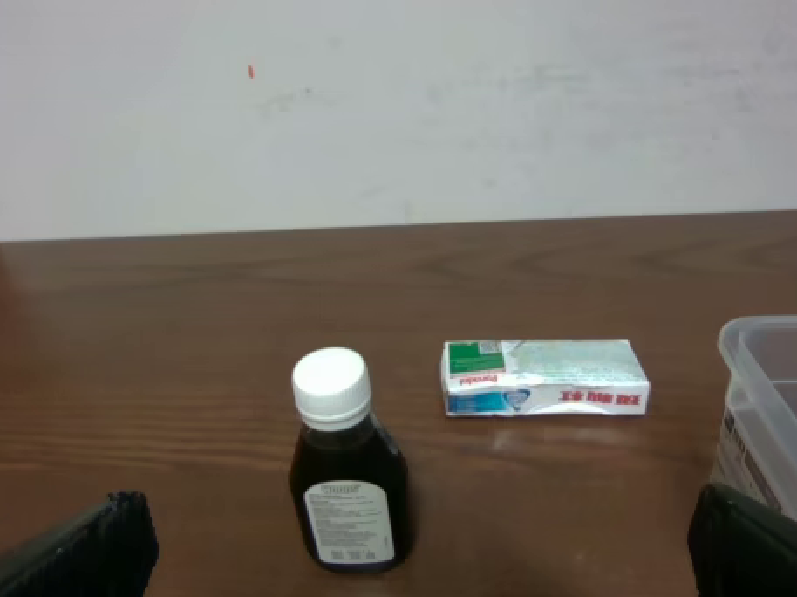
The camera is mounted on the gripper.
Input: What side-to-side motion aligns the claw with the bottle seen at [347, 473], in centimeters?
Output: 2.4 centimeters left, approximately.
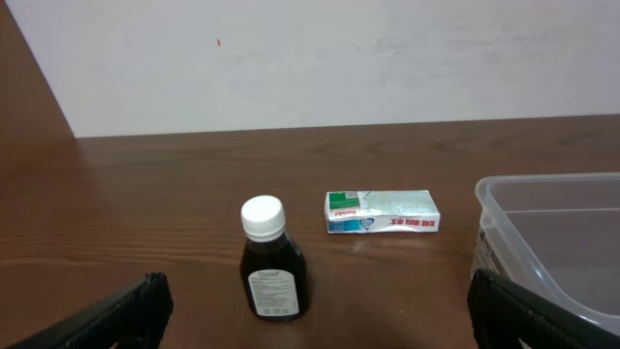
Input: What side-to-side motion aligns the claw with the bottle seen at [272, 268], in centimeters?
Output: 2.9 centimeters left, approximately.
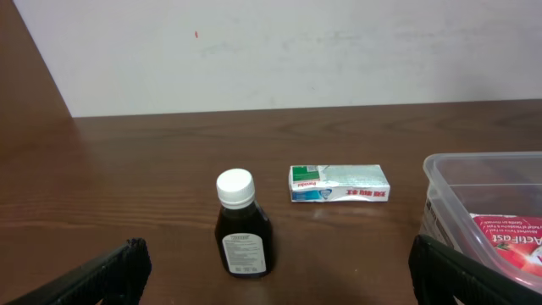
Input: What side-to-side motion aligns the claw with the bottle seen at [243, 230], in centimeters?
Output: 2.4 centimeters left, approximately.
